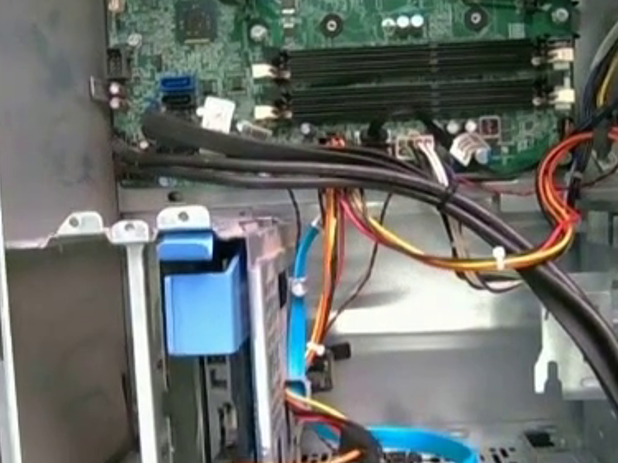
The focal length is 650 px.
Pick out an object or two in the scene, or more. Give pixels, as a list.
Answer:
- light blue data cable (419,445)

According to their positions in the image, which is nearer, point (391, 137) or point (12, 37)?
point (12, 37)

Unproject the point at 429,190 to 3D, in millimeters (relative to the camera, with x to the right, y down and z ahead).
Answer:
(52, -18, 280)

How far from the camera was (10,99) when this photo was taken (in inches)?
10.46

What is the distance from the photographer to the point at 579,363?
11.71 inches

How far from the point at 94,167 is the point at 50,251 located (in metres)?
0.065

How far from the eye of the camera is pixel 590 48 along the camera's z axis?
337 millimetres

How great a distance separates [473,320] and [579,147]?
10.9 cm

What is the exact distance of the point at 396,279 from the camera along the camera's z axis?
1.194ft

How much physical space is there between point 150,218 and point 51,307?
92mm

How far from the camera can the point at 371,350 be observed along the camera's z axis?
367 millimetres

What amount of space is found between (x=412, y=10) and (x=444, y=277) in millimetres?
145

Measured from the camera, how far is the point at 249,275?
22.2 cm

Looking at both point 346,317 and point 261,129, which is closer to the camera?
point 261,129

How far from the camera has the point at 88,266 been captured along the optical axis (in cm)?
33.0

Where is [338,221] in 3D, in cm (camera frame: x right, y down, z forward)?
(1.4, -0.4, 29.2)

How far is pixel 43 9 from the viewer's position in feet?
0.964

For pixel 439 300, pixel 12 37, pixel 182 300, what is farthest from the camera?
pixel 439 300
